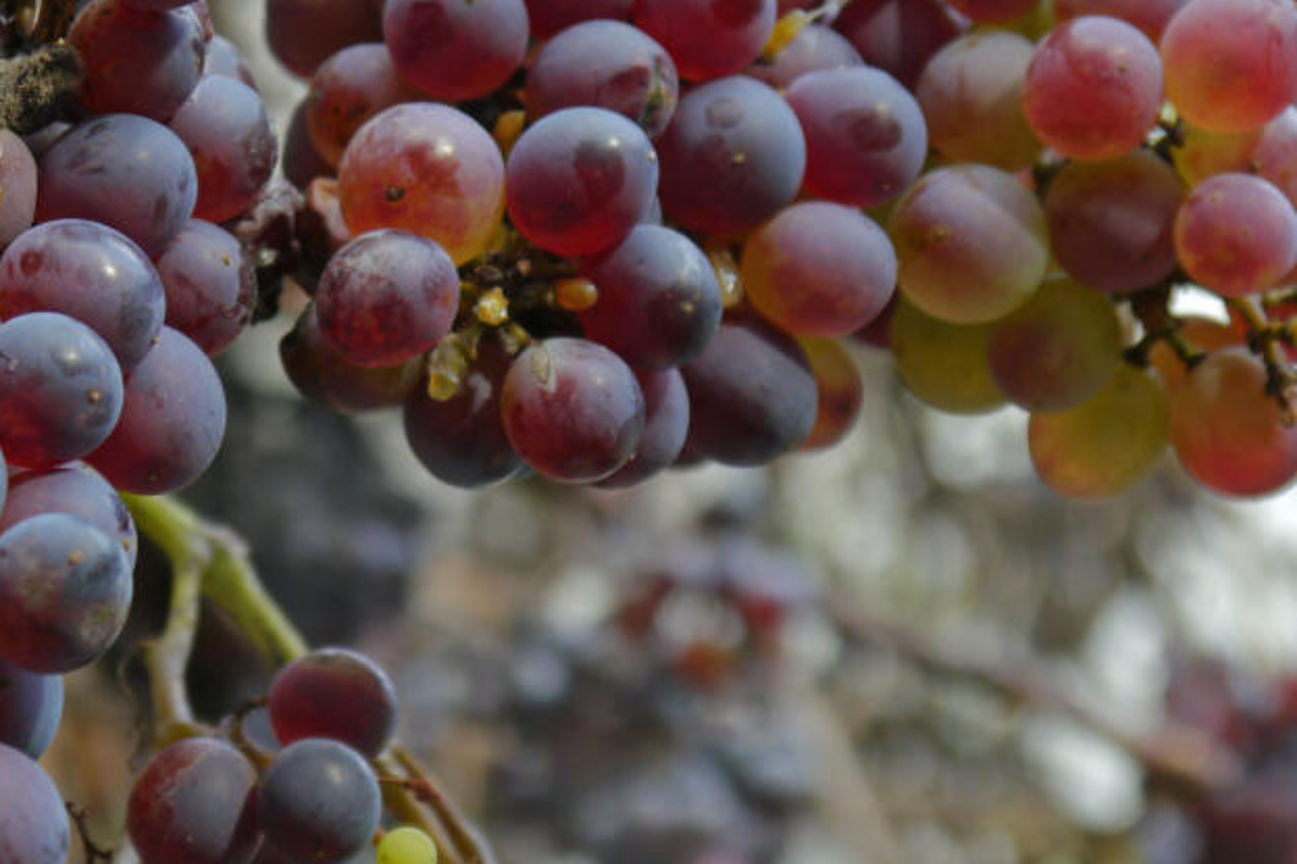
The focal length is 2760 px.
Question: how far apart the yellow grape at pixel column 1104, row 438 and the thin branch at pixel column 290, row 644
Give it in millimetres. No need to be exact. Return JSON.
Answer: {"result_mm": 87}

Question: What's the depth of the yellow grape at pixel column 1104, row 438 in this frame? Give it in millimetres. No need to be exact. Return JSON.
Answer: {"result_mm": 286}

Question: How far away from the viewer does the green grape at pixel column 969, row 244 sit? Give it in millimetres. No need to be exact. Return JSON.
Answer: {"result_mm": 264}

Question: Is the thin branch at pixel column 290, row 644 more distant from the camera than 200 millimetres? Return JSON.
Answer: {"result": true}

